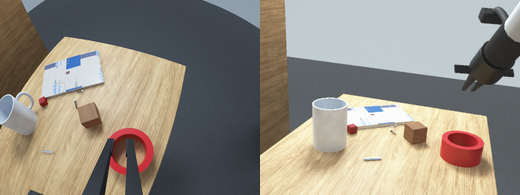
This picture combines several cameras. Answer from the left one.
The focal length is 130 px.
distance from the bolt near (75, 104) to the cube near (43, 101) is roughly 11.0 centimetres
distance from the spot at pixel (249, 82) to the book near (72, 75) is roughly 236.4 centimetres
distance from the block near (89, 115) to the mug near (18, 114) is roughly 19.8 centimetres
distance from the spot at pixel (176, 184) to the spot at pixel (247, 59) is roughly 246.6 centimetres
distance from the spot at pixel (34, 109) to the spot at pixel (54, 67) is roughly 16.4 centimetres
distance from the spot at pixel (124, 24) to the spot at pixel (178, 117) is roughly 177.6 centimetres
